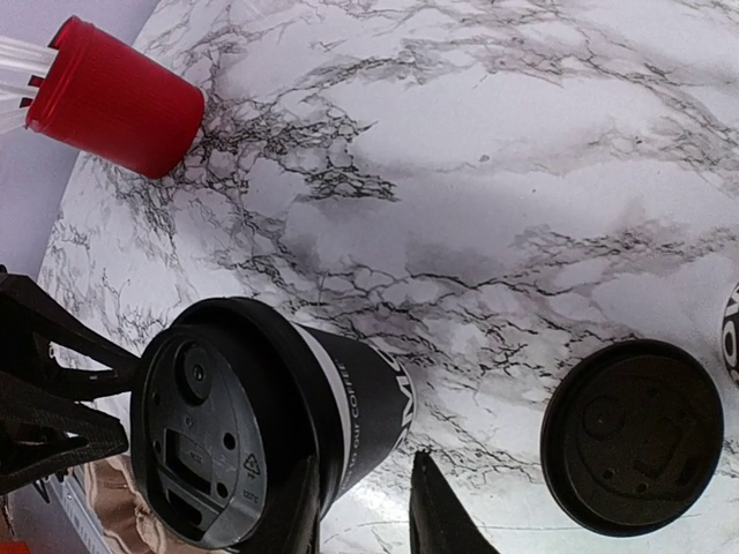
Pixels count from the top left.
<question>Suppose a hand passes sideways just in front of the lens, blocking the black lid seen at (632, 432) later than the red cup seen at (109, 103). From which side, right or left, did it enter?</question>
<answer>left</answer>
<question>Does the left side of the frame lie nearer to the black lid than the right side does?</question>
<answer>no</answer>
<question>Which word wrongly describes where the red cup seen at (109, 103) is relative to the black cup seen at (247, 395), right or left?</question>
<answer>right</answer>
<question>Suppose a radar at the camera lens pinged once. Would the echo off the black lid arrive before the echo off the red cup seen at (109, 103)?</question>
<answer>yes</answer>
<question>Does moving the black cup seen at (247, 395) to the image centre require increasing its x-coordinate?</question>
<answer>yes</answer>
<question>If a fog effect that thickens with distance were added to this image, which of the black lid or the red cup seen at (109, 103) would stay more clearly visible?</question>
<answer>the black lid</answer>
